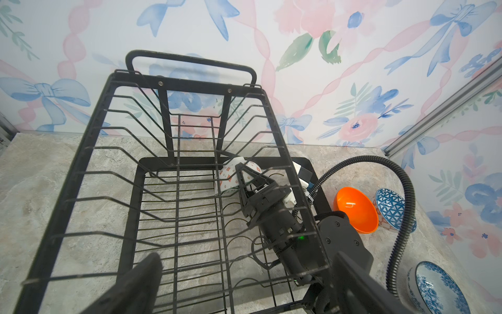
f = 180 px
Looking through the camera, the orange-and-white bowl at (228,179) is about 327 mm away.
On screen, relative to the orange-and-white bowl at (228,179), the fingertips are lower.
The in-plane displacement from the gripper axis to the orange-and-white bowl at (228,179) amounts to 32 mm left and 87 mm down.
